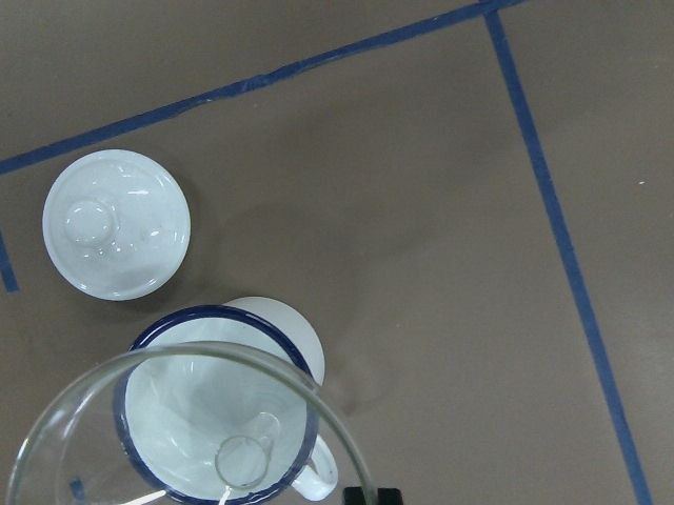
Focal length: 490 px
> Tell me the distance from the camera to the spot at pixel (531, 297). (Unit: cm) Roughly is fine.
34
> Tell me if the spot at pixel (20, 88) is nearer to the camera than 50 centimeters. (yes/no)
yes
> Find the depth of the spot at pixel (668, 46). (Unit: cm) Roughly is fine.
33
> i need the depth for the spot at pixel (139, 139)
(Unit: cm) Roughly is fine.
36
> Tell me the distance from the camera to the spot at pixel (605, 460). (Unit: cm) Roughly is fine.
34
